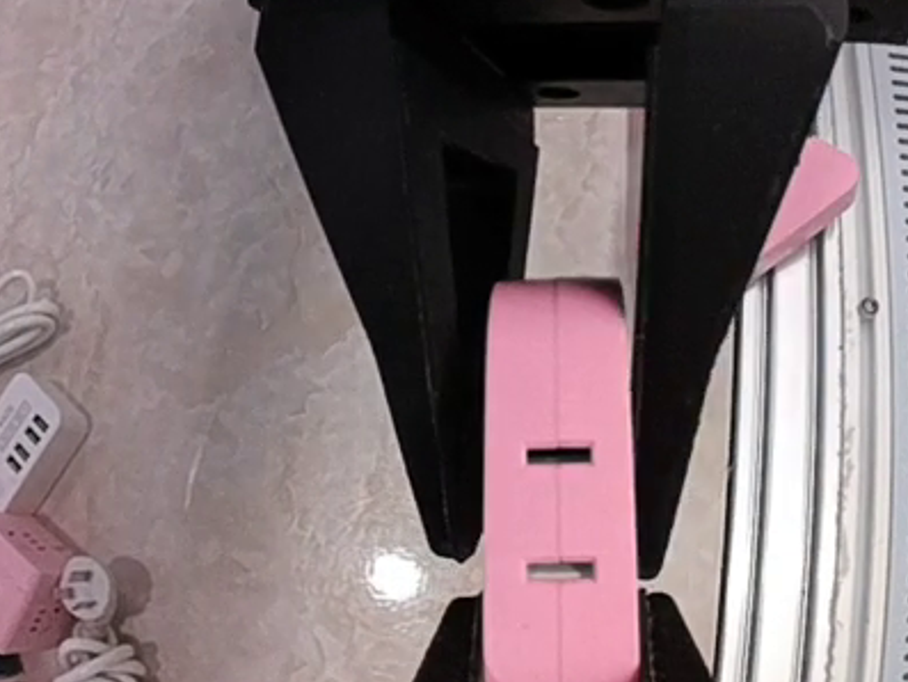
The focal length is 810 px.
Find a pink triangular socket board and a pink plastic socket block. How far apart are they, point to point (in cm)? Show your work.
Pink triangular socket board: at (826, 179), depth ≈ 41.1 cm
Pink plastic socket block: at (561, 609), depth ≈ 7.5 cm
Difference in the image plane ≈ 16.0 cm
Depth difference = 41.1 - 7.5 = 33.6 cm
Straight-line distance = √(difference in the image plane² + depth difference²) = √(16.0² + 33.6²) = 37.2 cm
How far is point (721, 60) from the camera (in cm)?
8.2
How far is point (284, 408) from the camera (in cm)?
42.5
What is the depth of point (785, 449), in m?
0.41
